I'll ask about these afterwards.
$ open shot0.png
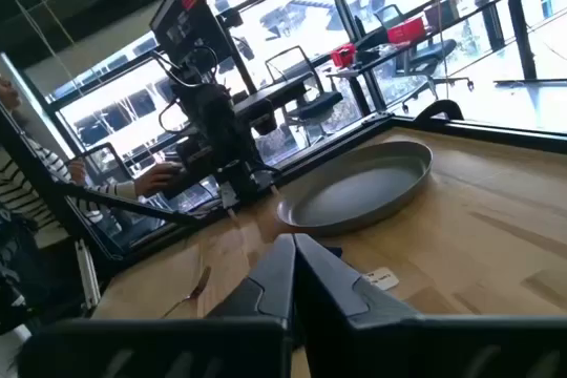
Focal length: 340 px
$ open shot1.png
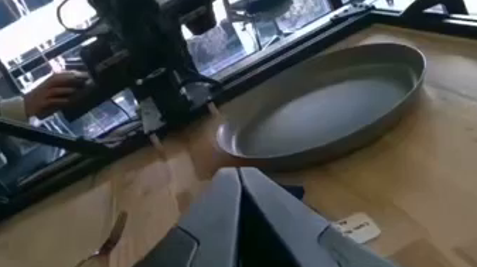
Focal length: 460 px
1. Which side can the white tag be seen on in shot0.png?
Right
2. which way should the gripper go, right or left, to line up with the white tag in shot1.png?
Right
